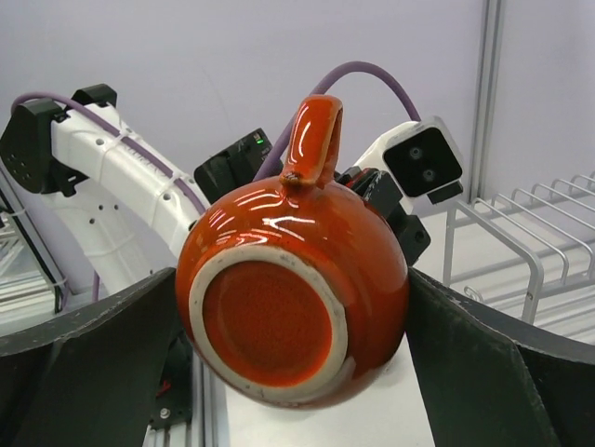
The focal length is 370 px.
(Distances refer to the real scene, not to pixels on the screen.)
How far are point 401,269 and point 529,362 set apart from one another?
53mm

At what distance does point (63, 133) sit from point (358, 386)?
1.211ft

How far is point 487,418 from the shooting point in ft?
0.265

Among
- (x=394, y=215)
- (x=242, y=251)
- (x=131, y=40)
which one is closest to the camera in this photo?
(x=242, y=251)

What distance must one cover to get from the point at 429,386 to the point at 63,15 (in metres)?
0.751

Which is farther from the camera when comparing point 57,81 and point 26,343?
point 57,81

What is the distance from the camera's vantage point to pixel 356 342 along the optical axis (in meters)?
0.104

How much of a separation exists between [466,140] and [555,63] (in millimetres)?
253

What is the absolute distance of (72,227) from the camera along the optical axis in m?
0.432

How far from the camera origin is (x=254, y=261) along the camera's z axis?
10.3 centimetres

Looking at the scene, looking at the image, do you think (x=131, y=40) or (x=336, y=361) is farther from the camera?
(x=131, y=40)

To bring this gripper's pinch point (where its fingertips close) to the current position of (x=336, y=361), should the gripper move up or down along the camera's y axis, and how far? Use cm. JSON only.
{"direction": "down", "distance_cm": 1.8}

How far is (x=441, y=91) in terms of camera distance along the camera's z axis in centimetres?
80.2

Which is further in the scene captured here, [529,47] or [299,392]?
[529,47]

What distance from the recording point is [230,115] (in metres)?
0.726

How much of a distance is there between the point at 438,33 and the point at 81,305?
0.944 metres

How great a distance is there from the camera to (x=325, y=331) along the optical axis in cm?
10.2

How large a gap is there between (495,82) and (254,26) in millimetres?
531

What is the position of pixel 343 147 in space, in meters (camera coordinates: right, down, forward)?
(0.103, -0.175, 0.811)

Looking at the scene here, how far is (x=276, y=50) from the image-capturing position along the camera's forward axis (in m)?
0.689

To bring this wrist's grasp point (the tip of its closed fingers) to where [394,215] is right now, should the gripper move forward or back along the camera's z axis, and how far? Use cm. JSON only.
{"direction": "forward", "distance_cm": 8.0}

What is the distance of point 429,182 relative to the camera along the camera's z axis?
9.71 inches

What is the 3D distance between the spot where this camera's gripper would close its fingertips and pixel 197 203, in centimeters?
22.3

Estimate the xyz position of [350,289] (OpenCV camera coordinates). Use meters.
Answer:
(0.015, 0.017, 0.101)

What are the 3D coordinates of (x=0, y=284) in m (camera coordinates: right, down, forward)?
(-0.722, 0.141, 0.875)

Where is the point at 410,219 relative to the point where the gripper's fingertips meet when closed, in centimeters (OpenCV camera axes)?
(7.4, -2.5, 7.8)

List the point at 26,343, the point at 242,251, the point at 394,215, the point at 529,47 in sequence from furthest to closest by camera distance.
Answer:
the point at 529,47
the point at 394,215
the point at 242,251
the point at 26,343
